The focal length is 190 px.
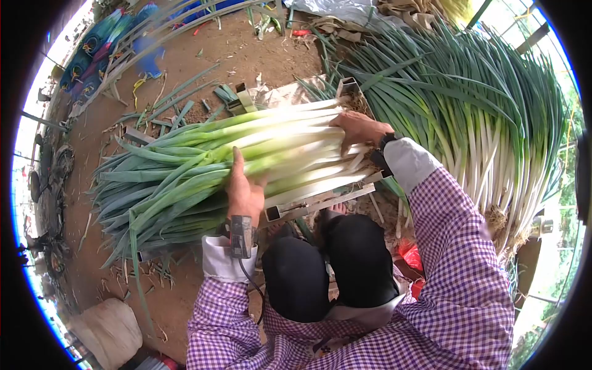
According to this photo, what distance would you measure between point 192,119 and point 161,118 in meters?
0.24

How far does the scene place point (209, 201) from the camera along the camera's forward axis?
39.8cm

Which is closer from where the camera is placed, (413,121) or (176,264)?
(413,121)

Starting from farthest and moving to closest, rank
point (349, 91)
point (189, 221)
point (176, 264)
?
point (176, 264) > point (349, 91) > point (189, 221)

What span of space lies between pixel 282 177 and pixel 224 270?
250 mm

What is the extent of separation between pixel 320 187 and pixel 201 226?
13.02 inches

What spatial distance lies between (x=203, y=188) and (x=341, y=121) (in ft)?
1.09

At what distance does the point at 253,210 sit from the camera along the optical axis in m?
0.33

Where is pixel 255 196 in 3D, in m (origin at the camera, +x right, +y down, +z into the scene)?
(-0.087, 0.033, 0.352)

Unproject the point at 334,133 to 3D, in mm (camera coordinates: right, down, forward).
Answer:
(75, -103, 425)

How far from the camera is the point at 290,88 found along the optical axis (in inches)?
33.17

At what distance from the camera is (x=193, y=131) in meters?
0.44

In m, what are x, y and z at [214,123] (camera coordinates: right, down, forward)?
(-0.230, -0.145, 0.449)

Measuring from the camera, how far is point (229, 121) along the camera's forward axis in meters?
0.46

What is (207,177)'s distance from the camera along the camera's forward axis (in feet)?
1.11

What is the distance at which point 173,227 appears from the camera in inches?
16.16

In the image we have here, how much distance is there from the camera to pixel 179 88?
86.4 cm

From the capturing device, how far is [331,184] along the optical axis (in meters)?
0.50

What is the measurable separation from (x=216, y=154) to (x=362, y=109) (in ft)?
1.28

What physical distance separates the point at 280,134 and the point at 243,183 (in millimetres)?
132

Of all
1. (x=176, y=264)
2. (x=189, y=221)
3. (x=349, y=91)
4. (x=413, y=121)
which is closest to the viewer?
(x=189, y=221)

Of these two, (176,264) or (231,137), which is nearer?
(231,137)
